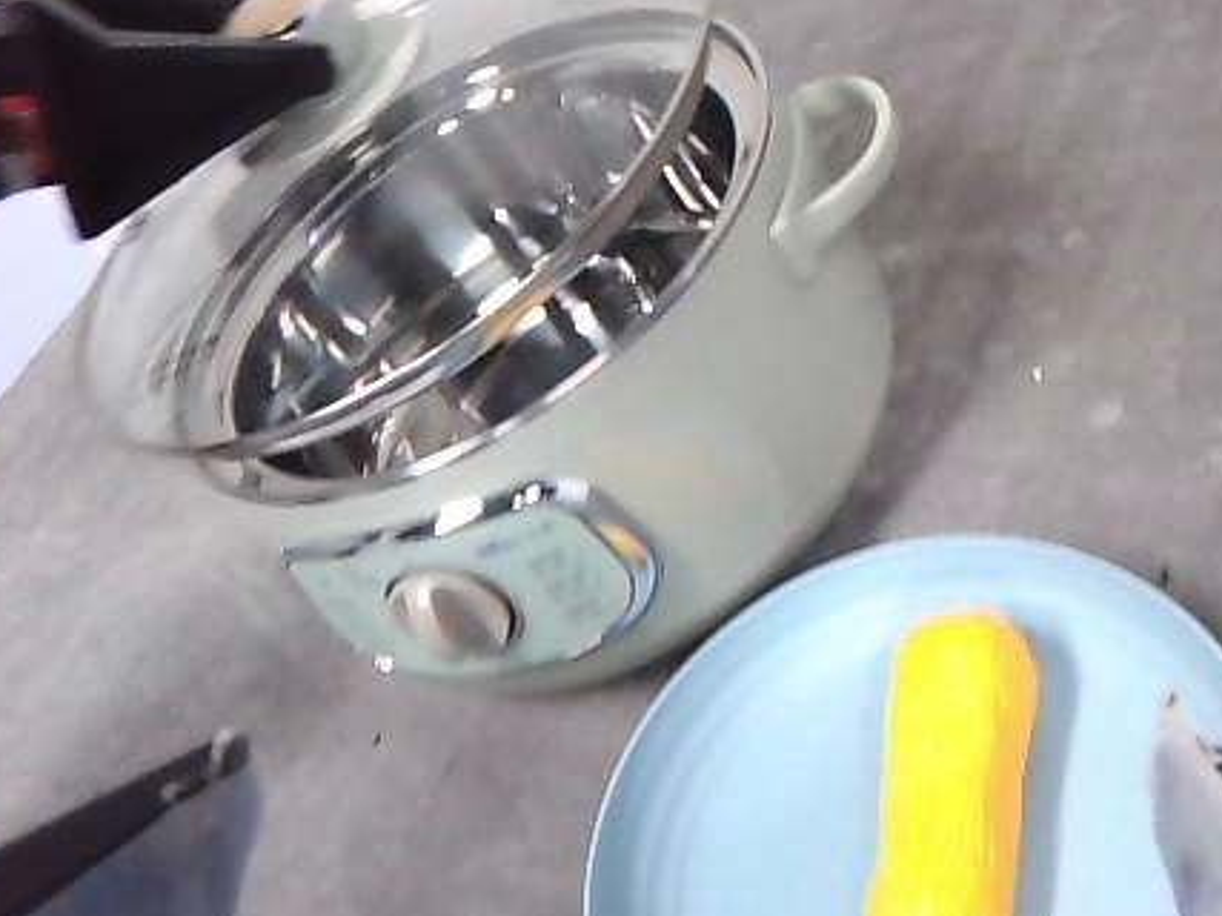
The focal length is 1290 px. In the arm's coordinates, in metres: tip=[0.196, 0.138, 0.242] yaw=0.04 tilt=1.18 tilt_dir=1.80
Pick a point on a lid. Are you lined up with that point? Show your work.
Lid: pixel (393, 181)
Going straight down, the gripper lands: below the picture
Error right in the picture ≈ -0.184 m
Error up in the picture ≈ 0.380 m
Picture right, in the arm's axes = (cos(yaw), sin(yaw)) = (cos(0.04), sin(0.04)) = (0.999, 0.040)
Picture up, in the arm's axes = (-sin(yaw), cos(yaw)) = (-0.040, 0.999)
Move = error right * picture right + error up * picture up = -0.184 * (0.999, 0.040) + 0.380 * (-0.040, 0.999) = (-0.199, 0.372) m
Target = tip + move = (0.196, 0.138) + (-0.199, 0.372) = (-0.003, 0.510) m
Distance to move = sqrt((-0.199)^2 + 0.372^2) = 0.422 m
Lined up (within 0.02 m)? 0.422 >= 0.02, so no
